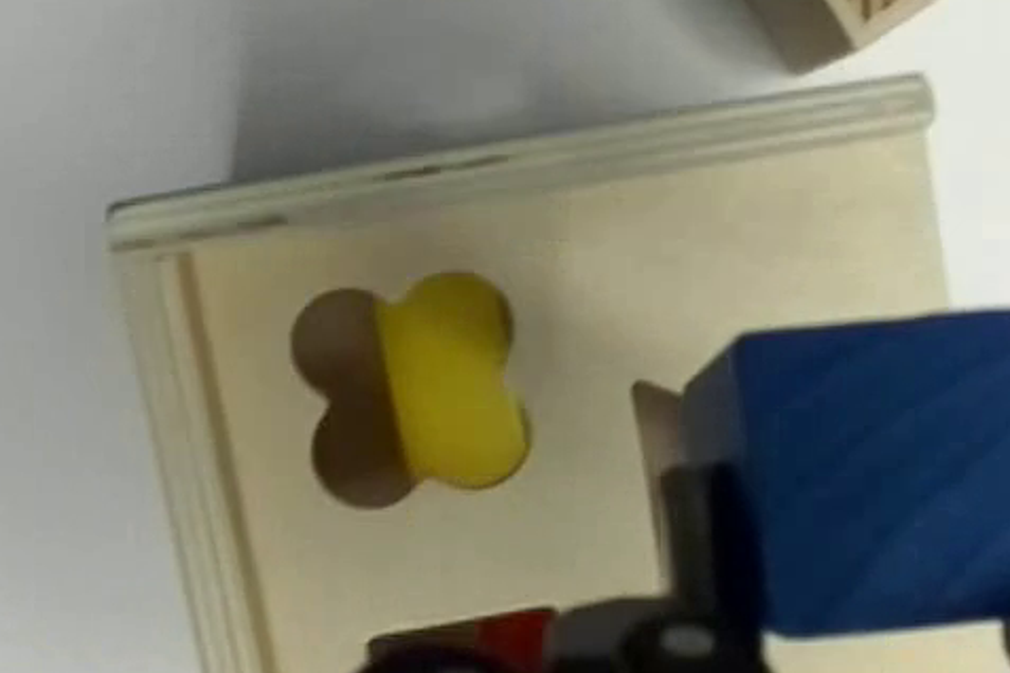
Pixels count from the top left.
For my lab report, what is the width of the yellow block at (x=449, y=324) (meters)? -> 0.020
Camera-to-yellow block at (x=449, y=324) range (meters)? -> 0.266
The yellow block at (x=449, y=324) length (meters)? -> 0.037
